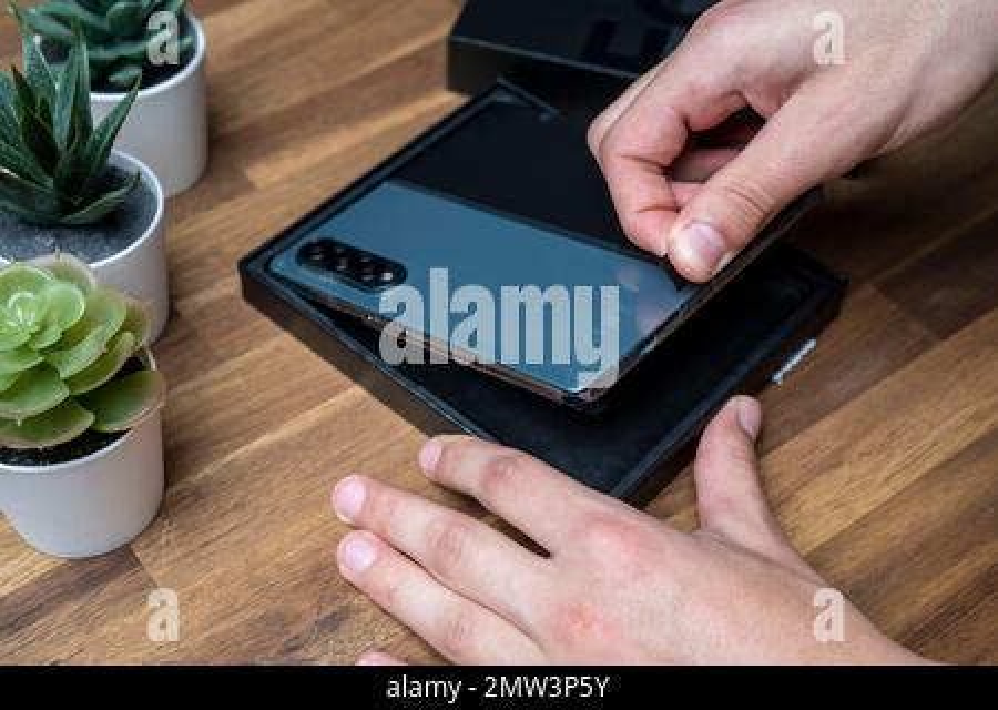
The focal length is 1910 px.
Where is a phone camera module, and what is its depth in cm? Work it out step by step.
Pixel: (351, 265)
Opposite edges: (300, 251), (404, 280)
Apparent size = √((404 − 300)² + (280 − 251)²) = 108 px
Real size ≈ 4.2 cm
Depth = focal length × real size ÷ apparent size = 1910 × 4.2 ÷ 108 = 74.3 cm
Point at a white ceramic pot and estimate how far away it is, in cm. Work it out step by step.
Pixel: (143, 256)
Opposite edges: (134, 158), (149, 340)
Apparent size = √((149 − 134)² + (340 − 158)²) = 183 px
Real size ≈ 6.9 cm
Depth = focal length × real size ÷ apparent size = 1910 × 6.9 ÷ 183 = 72.0 cm
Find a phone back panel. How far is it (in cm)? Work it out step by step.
Pixel: (495, 271)
Opposite edges: (304, 236), (664, 325)
Apparent size = √((664 − 304)² + (325 − 236)²) = 371 px
Real size ≈ 14.2 cm
Depth = focal length × real size ÷ apparent size = 1910 × 14.2 ÷ 371 = 73.1 cm
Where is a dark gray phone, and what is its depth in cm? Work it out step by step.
Pixel: (502, 260)
Opposite edges: (311, 229), (706, 300)
Apparent size = √((706 − 311)² + (300 − 229)²) = 401 px
Real size ≈ 15.4 cm
Depth = focal length × real size ÷ apparent size = 1910 × 15.4 ÷ 401 = 73.4 cm
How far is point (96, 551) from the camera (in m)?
0.689
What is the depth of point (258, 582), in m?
0.685
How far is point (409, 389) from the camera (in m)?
0.722
